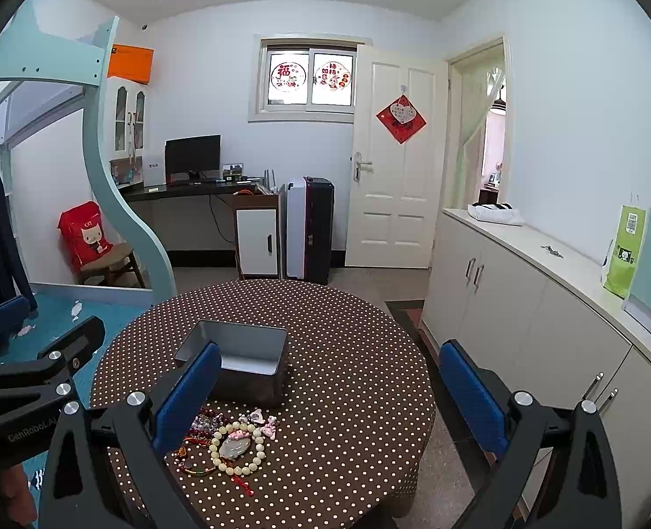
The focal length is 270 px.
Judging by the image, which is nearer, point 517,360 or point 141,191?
point 517,360

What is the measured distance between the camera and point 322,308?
55.2 cm

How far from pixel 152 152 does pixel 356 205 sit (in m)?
1.895

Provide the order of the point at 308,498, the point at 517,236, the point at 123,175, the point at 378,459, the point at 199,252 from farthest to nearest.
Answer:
the point at 199,252
the point at 123,175
the point at 517,236
the point at 378,459
the point at 308,498

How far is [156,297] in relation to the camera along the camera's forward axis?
35.61 inches

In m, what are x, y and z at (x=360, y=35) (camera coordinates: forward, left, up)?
(1.686, -0.287, 1.979)

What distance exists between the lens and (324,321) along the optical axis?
1.671 feet

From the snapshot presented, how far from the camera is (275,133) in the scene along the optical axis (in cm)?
203.5

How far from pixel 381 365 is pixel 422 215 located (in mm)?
2144

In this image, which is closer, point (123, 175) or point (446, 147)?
point (123, 175)

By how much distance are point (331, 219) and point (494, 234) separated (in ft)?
3.899

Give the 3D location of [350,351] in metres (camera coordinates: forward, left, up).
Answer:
(0.433, -0.042, -0.145)

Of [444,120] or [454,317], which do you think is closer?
[454,317]

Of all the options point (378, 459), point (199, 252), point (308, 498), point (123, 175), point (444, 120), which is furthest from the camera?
point (199, 252)

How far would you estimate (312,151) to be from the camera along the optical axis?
83.65 inches

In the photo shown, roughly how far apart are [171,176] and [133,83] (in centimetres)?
96.8

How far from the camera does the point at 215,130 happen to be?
1.945 m

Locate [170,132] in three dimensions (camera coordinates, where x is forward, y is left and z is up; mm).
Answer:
(1863, 1350, 1147)

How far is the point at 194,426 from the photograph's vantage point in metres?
0.267

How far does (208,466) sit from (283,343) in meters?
0.193

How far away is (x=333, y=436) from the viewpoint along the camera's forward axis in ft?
0.920

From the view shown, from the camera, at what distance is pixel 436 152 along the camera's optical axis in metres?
2.083

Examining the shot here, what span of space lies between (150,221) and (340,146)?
1917 millimetres
